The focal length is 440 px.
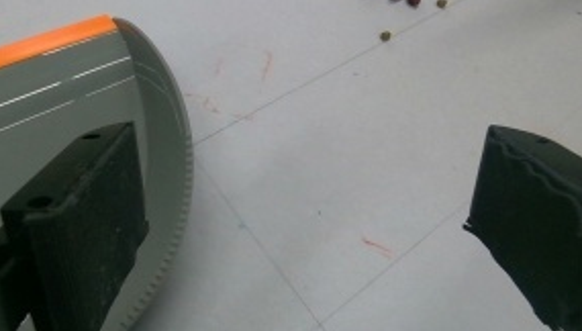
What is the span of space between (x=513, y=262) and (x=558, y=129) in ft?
0.578

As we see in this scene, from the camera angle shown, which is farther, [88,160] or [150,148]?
[150,148]

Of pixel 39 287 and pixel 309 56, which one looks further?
pixel 309 56

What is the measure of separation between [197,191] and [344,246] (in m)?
0.066

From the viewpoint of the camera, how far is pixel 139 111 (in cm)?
19.6

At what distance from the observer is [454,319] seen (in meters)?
0.177

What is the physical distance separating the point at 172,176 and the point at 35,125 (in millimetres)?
64

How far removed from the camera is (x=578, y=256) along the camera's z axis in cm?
7.6

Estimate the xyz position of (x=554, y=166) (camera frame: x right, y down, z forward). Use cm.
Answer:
(5.0, 0.0, 8.5)

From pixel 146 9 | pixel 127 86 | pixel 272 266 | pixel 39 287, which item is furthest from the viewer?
pixel 146 9

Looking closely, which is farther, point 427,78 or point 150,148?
point 427,78

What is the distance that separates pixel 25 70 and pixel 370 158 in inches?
6.27

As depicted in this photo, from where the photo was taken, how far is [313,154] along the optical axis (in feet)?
0.665

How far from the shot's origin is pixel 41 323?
0.075 metres

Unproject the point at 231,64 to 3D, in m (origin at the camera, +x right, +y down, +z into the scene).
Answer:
(-0.029, -0.049, 0.218)

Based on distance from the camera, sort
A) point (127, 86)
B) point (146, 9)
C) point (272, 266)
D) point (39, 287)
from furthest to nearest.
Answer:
point (146, 9) > point (127, 86) > point (272, 266) > point (39, 287)

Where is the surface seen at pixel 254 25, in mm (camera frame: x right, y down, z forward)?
(-19, -72, 232)

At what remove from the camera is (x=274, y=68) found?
0.726ft

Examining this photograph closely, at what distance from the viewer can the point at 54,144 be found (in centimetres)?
18.2

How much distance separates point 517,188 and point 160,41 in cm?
17.9

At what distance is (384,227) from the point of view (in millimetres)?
192

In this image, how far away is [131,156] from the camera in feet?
0.325

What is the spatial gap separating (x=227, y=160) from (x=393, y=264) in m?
0.083
